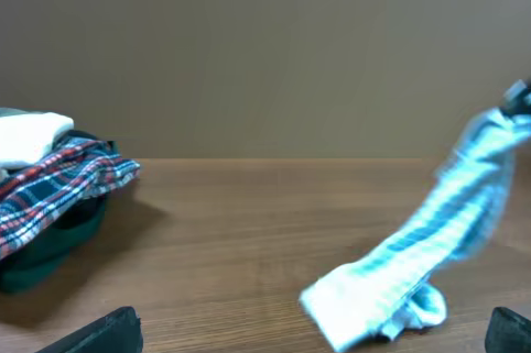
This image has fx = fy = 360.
Where does the striped fabric located at (x=13, y=209) sit, left or right, with respect to the gripper? Use a full sentence. -> Aligning the TCP with the striped fabric located at (x=13, y=209) requires a shift to the left.
How far forward must the end effector still travel before its fingertips draw level with the striped fabric located at (x=13, y=209)? Use a full sentence. -> The striped fabric located at (x=13, y=209) lies ahead of the gripper tips, along the gripper axis, by 7.3 in.
